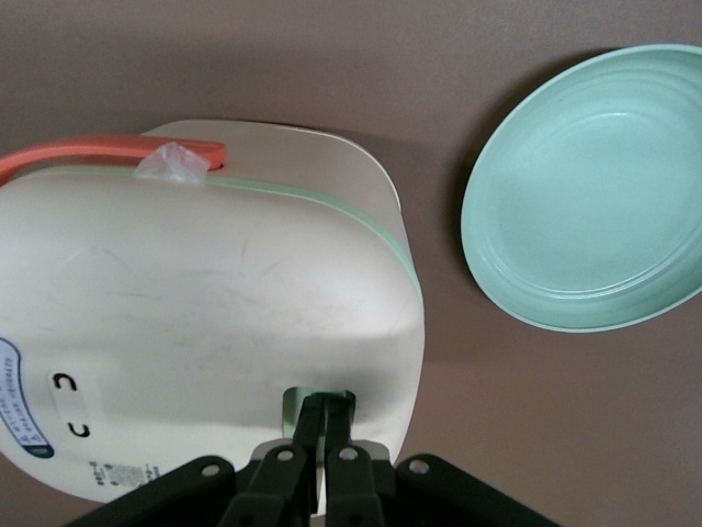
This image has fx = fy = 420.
Work out how far the pale green button @ (292, 404) is from the camera's viewpoint. In m, please. Looking through the camera, the pale green button @ (292, 404) is about 0.15m away.
Work out how far the surface at (591, 511) is from the camera's viewpoint. In m, please. Looking through the camera, the surface at (591, 511) is about 0.47m away.
Work out how far the surface at (332, 152) is from the camera's viewpoint. In m, please. Looking through the camera, the surface at (332, 152) is about 0.23m away.
Work out how far the surface at (58, 37) is from the camera's viewpoint. In m, please. Looking through the camera, the surface at (58, 37) is about 0.27m away.
Work out how far the surface at (135, 24) is from the camera's viewpoint. In m, please. Looking through the camera, the surface at (135, 24) is about 0.26m away.
Work out how far the surface at (281, 406) is from the camera's viewpoint. In m, please. Looking through the camera, the surface at (281, 406) is about 0.15m away.
